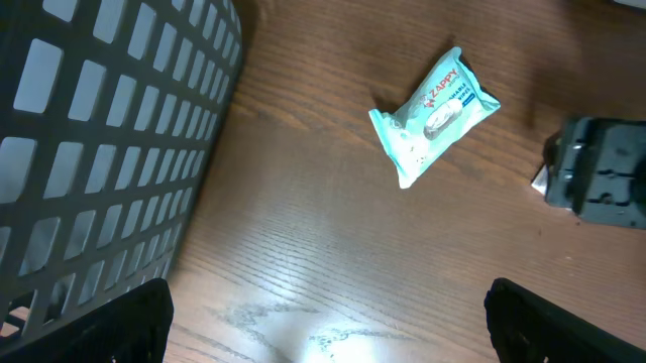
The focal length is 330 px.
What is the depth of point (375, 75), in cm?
33.9
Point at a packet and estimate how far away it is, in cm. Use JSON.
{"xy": [449, 105], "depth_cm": 29.8}
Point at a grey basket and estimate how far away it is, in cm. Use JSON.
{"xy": [119, 67], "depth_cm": 15.8}
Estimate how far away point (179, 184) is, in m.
0.291
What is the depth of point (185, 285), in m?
0.363
